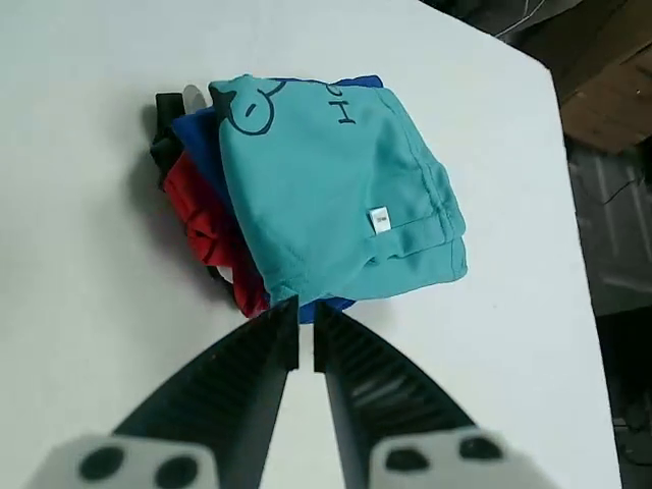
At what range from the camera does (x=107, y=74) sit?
316mm

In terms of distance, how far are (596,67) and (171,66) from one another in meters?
1.626

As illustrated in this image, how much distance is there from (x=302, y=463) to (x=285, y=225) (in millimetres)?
156

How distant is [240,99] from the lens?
24.4 centimetres

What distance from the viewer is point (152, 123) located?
319 millimetres

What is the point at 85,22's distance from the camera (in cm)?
32.1

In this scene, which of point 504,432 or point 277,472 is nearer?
point 277,472

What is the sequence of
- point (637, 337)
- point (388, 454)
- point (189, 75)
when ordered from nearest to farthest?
point (388, 454) → point (189, 75) → point (637, 337)

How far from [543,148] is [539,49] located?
1.541 metres

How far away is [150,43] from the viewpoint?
339 mm

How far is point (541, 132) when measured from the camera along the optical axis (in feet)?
1.745

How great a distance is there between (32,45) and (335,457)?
334mm

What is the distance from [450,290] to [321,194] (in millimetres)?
189

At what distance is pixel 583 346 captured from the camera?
44.6cm

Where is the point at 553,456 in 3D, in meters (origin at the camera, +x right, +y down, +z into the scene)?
(0.181, 0.177, 0.384)

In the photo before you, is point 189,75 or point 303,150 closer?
point 303,150

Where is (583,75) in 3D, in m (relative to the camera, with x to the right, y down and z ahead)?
(0.850, -0.582, 1.587)

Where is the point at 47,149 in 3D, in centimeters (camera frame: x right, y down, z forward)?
(-17.7, -5.9, 28.3)

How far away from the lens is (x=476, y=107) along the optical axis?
49.3 centimetres

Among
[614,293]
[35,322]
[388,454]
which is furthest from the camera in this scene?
[614,293]

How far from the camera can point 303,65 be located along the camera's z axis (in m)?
0.400

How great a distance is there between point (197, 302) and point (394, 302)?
15.2 centimetres

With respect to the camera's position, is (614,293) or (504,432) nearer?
(504,432)
